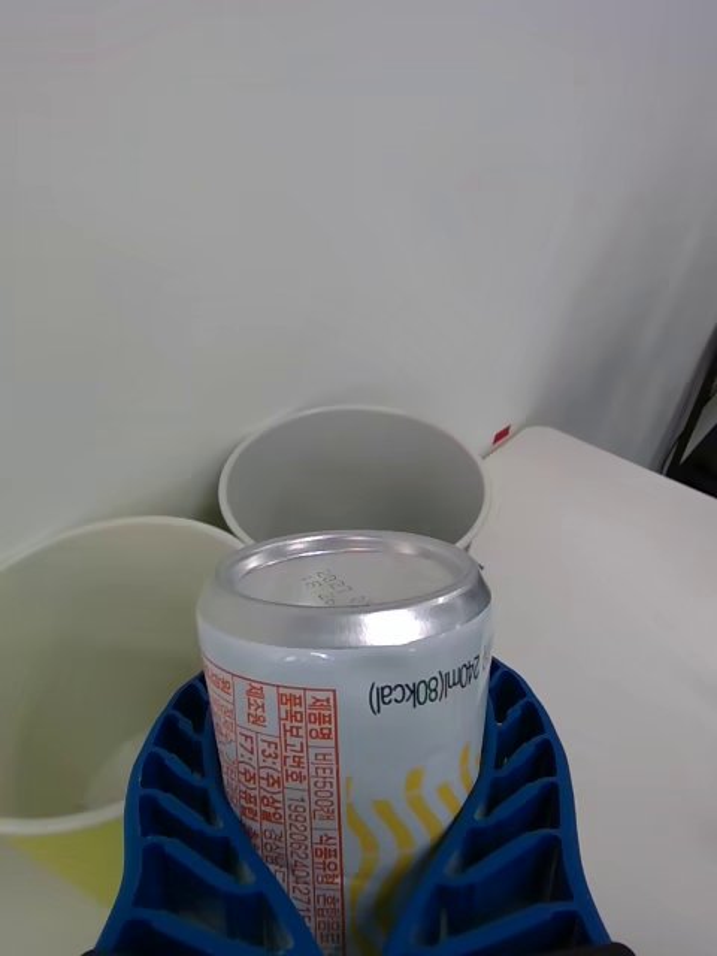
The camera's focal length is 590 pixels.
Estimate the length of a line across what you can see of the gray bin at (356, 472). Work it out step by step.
Actual size ≈ 20.6 cm
Opposite edges: (221, 473), (486, 478)
Size in the image = √((486 - 221)² + (478 - 473)²) = 265 px
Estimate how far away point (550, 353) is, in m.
0.806
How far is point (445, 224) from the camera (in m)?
0.539
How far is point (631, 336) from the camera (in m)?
0.975
